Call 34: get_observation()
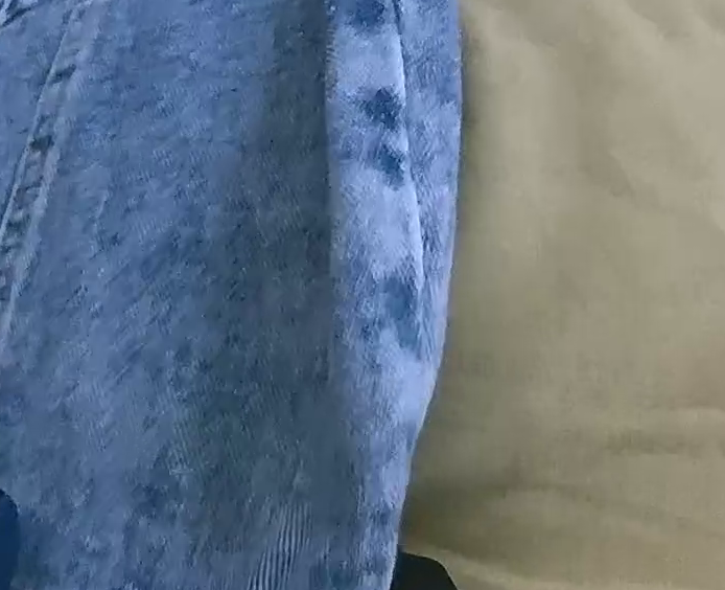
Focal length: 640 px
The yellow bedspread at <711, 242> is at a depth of 104 mm.
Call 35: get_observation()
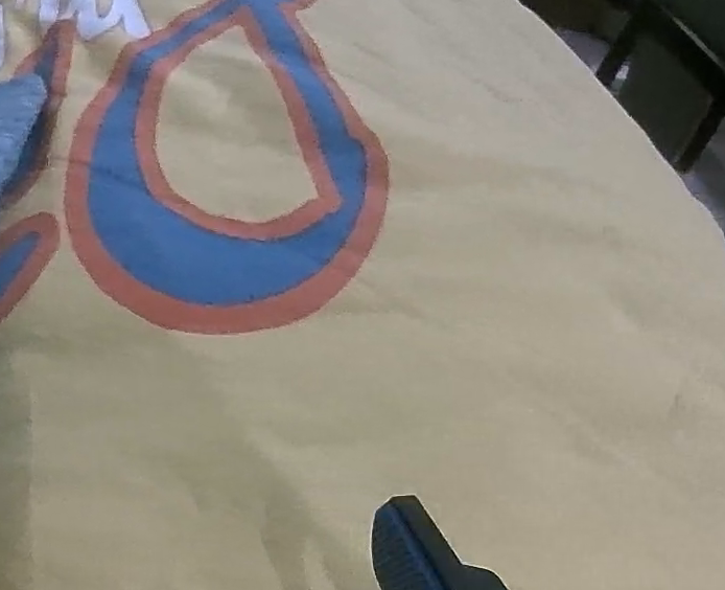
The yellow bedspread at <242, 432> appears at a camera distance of 180 mm.
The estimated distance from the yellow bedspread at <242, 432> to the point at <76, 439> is 48 mm.
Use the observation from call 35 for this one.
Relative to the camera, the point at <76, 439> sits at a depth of 165 mm.
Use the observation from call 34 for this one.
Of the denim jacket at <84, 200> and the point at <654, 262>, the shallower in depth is the point at <654, 262>.
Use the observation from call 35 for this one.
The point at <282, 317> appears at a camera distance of 208 mm.
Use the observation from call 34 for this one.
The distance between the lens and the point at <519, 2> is 126 mm.
